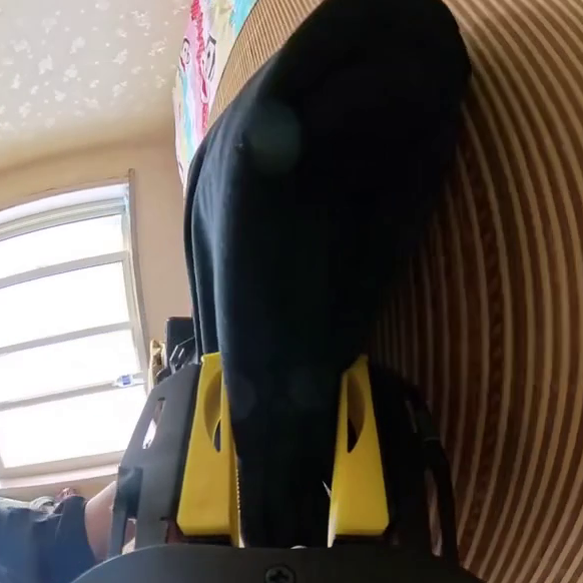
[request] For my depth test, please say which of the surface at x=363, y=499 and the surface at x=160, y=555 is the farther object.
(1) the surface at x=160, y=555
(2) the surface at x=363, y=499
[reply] (2)
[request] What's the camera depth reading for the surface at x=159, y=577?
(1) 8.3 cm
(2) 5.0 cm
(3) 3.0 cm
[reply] (3)
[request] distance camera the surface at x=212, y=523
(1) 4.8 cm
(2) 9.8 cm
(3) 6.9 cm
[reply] (1)
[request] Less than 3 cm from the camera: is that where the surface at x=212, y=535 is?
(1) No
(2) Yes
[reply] (1)
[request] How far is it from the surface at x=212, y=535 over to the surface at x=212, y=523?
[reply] 0.3 cm
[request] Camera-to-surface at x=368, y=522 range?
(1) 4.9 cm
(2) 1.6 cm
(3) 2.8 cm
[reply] (1)
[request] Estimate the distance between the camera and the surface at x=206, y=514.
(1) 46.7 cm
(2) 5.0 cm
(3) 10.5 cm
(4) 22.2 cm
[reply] (2)
